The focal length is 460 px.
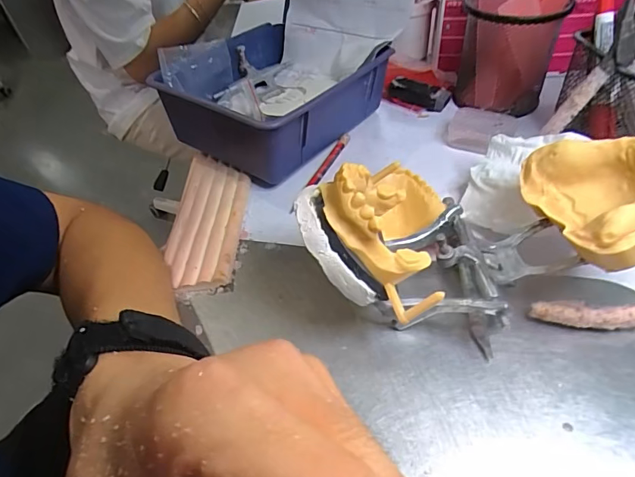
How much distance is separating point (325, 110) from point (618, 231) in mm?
229

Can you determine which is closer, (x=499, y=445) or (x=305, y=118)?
(x=499, y=445)

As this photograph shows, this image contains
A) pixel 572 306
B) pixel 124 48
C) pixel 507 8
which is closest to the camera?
pixel 572 306

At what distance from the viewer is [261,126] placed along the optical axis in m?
0.335

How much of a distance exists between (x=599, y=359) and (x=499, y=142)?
165mm

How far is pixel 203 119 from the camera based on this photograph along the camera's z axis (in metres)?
0.375

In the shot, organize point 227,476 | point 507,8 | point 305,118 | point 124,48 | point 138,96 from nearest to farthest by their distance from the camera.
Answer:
point 227,476 → point 305,118 → point 507,8 → point 124,48 → point 138,96

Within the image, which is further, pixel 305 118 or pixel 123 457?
pixel 305 118

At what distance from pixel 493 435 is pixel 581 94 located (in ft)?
0.777

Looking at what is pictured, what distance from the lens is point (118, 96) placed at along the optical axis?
100.4 cm

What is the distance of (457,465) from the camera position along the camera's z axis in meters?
0.233

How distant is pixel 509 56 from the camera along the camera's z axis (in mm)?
423

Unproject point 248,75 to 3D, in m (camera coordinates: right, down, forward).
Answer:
(-0.072, -0.169, 0.468)

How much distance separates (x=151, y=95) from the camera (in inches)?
38.86

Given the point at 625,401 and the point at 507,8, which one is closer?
the point at 625,401

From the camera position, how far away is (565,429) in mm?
244

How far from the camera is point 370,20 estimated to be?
1.418 feet

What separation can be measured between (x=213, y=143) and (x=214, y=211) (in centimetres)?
6.6

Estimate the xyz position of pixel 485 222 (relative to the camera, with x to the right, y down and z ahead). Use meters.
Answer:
(0.123, -0.012, 0.342)

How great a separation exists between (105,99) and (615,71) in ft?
3.256

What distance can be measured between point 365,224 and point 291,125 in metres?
0.146

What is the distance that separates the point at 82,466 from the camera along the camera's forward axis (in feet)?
0.425

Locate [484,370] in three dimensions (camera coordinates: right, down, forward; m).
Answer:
(0.094, 0.075, 0.267)
